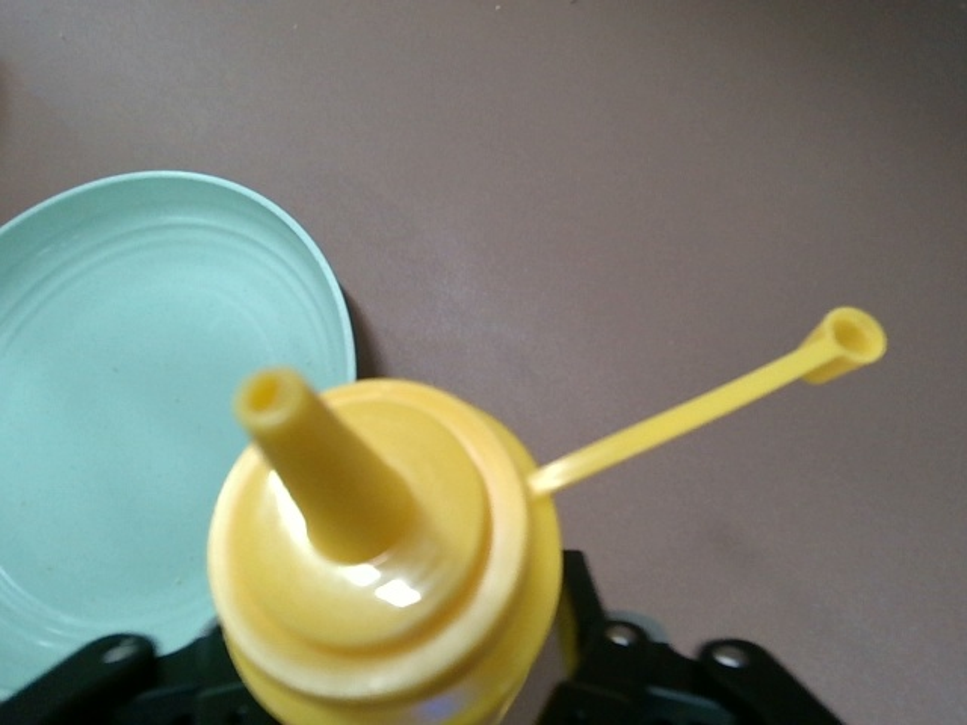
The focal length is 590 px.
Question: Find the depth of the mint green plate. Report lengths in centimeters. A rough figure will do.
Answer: about 25 centimeters

